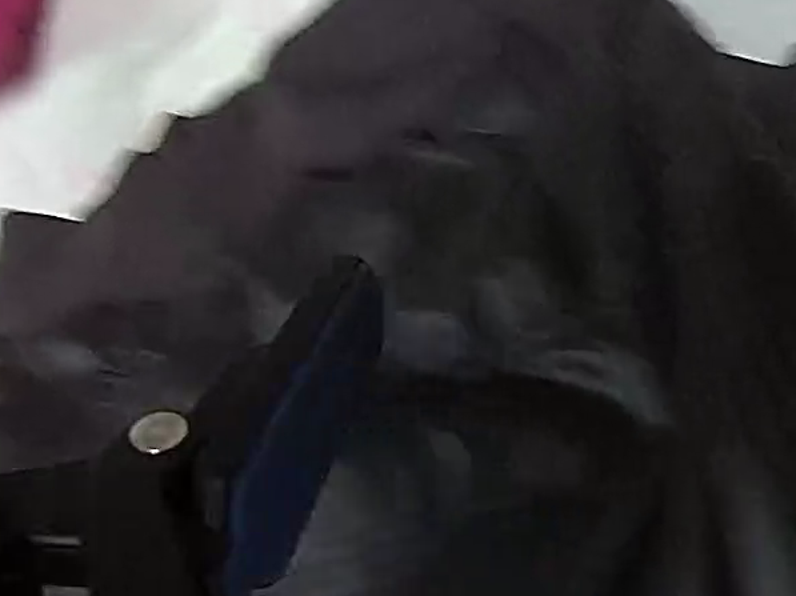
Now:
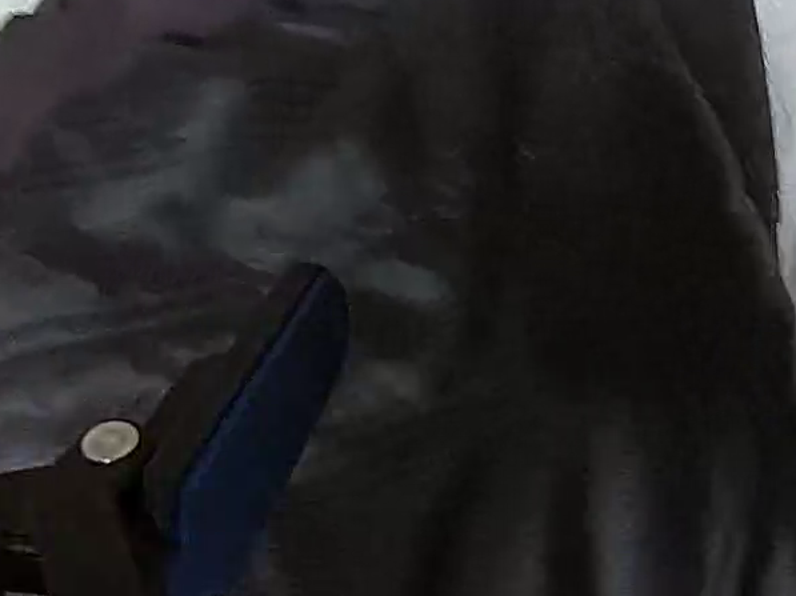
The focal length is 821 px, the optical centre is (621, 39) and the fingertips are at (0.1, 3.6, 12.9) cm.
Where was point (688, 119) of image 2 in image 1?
[779, 199]
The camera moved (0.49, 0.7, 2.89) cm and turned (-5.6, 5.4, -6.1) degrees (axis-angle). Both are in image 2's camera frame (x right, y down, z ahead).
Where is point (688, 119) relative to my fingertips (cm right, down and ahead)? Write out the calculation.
Same point in image 1: (779, 199)
Lens distortion: too large to triangulate
Depth ~ 15.3 cm
Right of the camera = (x - centre x) * depth / focal length = (688 - 621) * 15.3 / 821 = 1.2 cm
Down from the camera = (y - centre y) * depth / focal length = (119 - 39) * 15.3 / 821 = 1.5 cm
Offset = (right, down, depth) - fingertips = (1.2, 1.5, 15.3) - (0.1, 3.6, 12.9) = (1.1, -2.1, 2.4) cm
Would closing now pinch that exact spot? no
